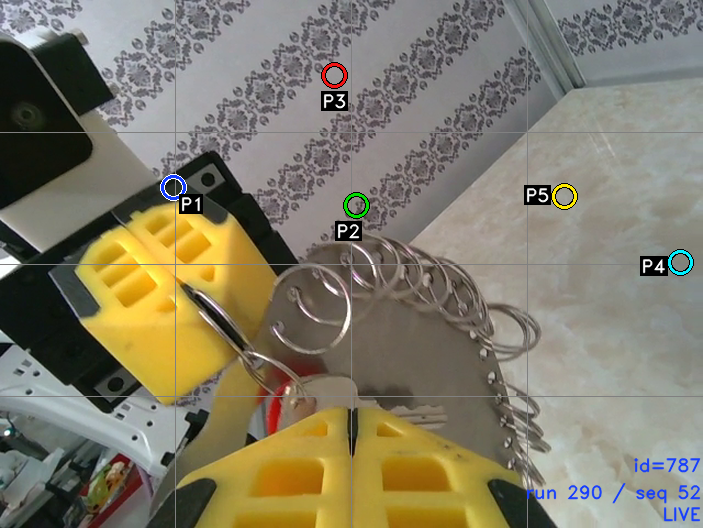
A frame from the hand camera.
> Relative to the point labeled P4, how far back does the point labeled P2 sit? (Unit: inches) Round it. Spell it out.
Fifteen inches.
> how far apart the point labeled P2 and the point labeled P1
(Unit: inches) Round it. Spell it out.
Twenty-four inches.
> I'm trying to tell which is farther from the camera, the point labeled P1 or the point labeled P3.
The point labeled P3.
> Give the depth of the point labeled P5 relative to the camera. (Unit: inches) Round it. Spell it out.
Twenty-two inches.
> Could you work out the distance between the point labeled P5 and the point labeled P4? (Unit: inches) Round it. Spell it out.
Eight inches.
